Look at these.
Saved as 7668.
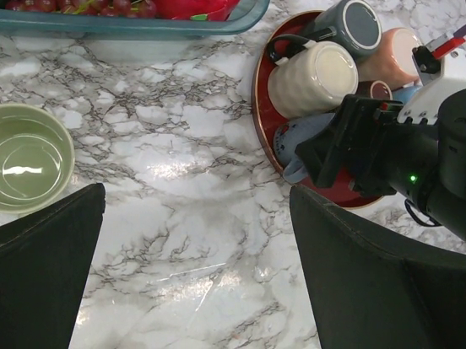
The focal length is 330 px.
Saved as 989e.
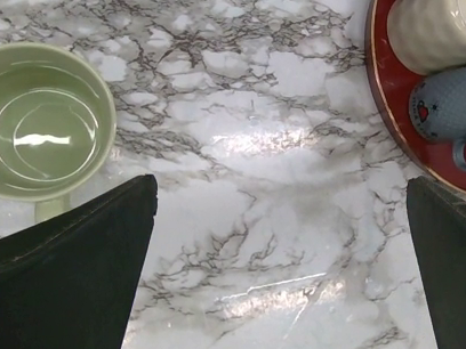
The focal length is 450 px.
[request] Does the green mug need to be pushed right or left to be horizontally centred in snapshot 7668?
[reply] right
